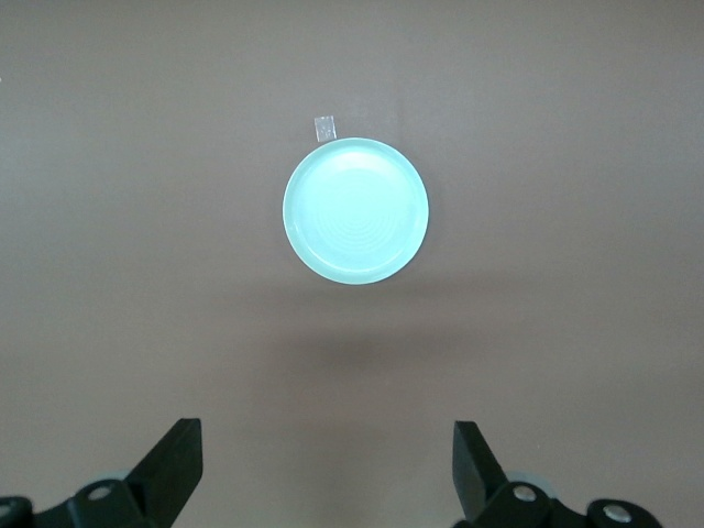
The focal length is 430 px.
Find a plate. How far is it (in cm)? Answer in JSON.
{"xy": [355, 198], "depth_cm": 55.1}
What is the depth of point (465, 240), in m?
0.555
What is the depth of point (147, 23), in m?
0.528
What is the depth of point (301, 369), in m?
0.595
